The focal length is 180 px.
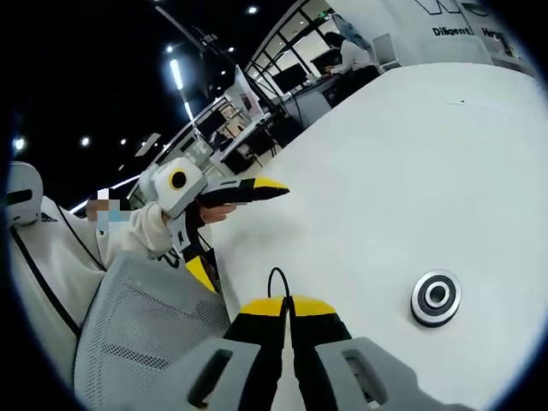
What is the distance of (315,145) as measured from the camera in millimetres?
431

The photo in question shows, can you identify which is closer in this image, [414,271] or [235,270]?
[414,271]

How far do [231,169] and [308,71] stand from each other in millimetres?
2888

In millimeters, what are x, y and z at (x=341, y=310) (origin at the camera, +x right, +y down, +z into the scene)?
(52, 91, 140)

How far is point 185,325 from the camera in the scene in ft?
0.579

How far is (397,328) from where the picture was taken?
0.318 ft

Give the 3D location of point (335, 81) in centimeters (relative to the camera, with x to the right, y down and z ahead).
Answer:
(56.9, -141.0, 156.6)

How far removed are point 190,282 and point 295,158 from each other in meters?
0.370

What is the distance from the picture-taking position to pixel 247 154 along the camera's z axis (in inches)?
153.61

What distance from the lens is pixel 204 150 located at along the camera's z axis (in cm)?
484.3

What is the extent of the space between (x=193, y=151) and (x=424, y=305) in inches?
226.11

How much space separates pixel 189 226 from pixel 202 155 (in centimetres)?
543.4

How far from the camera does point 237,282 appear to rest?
0.256m

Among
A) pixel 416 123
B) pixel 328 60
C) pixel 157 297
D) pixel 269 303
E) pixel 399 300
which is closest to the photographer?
pixel 269 303

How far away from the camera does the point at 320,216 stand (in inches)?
9.70

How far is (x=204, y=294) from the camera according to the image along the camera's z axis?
0.820 ft

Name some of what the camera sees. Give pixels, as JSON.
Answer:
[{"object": "ring", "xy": [278, 279]}]

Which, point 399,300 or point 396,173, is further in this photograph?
point 396,173
